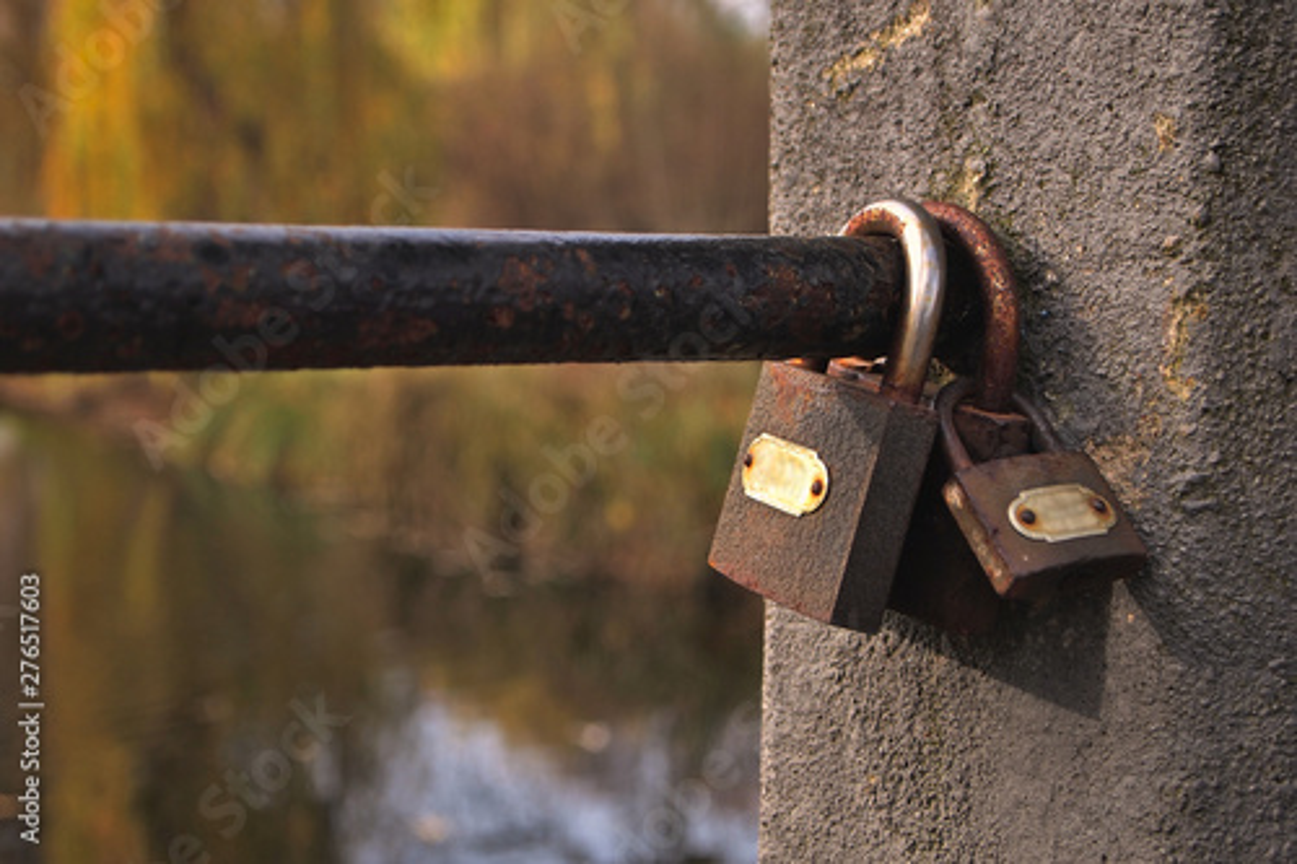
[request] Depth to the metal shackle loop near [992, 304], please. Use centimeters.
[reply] 42cm
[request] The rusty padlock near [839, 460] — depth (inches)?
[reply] 16in
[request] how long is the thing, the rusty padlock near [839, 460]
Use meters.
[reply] 0.09m
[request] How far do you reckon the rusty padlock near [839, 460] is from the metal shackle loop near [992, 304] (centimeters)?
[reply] 5cm
